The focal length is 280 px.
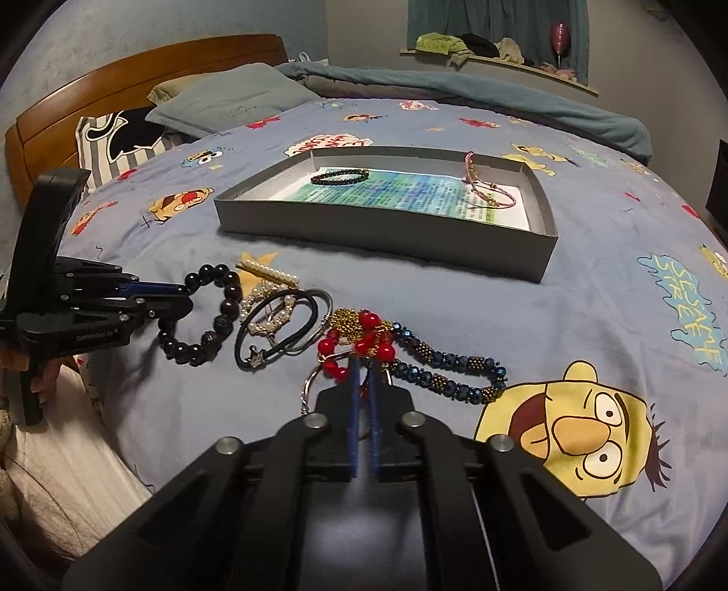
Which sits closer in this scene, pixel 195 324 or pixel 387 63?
pixel 195 324

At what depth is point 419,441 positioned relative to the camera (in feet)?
0.233

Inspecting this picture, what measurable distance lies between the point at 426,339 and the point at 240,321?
4.72 inches

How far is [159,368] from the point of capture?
16.0 centimetres

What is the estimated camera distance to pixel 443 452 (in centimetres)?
6.4

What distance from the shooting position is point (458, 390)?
12.5cm

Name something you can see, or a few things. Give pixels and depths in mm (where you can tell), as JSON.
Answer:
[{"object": "pink cord bracelet", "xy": [489, 189]}, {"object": "star charm", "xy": [257, 358], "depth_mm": 156}, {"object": "pearl bracelet", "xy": [269, 314]}, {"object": "blue bead bracelet", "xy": [448, 364]}, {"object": "red bead bracelet", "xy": [371, 334]}, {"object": "pearl hair clip", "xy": [273, 275], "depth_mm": 197}]

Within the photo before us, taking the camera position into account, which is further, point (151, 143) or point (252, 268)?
point (151, 143)

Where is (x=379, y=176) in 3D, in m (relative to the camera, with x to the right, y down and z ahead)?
(0.024, -0.151, 0.325)

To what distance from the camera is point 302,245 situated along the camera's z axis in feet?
0.718

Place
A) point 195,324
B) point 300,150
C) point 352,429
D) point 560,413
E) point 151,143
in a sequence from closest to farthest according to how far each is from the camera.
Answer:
point 352,429, point 560,413, point 195,324, point 300,150, point 151,143

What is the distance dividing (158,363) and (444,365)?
19.5 centimetres

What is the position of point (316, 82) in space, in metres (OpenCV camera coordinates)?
(-0.211, -1.046, 1.046)

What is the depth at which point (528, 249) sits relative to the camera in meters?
0.149

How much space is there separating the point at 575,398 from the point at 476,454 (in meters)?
0.087

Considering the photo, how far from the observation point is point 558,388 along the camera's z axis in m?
0.114

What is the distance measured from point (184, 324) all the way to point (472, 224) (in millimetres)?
212

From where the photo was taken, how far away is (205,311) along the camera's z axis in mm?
187
